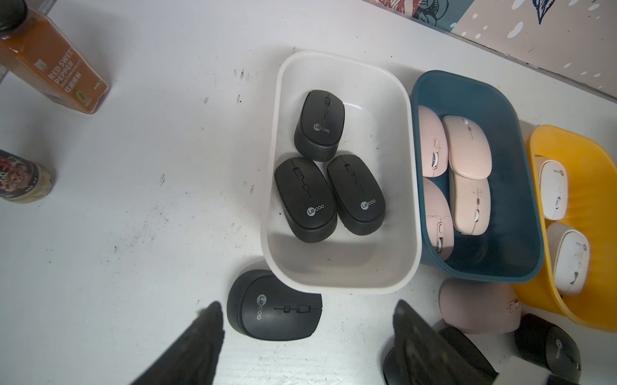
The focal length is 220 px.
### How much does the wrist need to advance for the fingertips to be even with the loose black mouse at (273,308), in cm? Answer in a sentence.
In the pointing direction, the distance still to close between the jaws and the loose black mouse at (273,308) is 7.6 centimeters.

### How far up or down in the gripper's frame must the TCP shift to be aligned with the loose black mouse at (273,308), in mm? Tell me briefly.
You'd move 104 millimeters down.

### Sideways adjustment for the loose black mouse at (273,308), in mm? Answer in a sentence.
The lateral offset of the loose black mouse at (273,308) from the gripper fingertips is 32 millimeters left.

